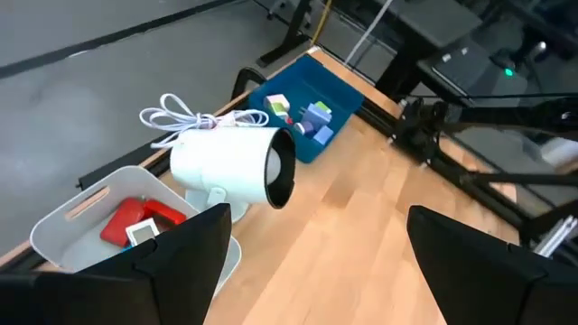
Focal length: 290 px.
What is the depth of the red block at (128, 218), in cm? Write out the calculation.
Physical span ≈ 6.2 cm
Endpoints: (112, 242), (140, 202)
Apparent span = √((140 − 112)² + (242 − 202)²) = 49 px
Distance = focal length × physical span ÷ apparent span = 290 × 6.2 ÷ 49 = 36.7 cm
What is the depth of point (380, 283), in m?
0.51
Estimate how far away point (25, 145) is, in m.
1.26
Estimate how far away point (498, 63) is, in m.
1.24
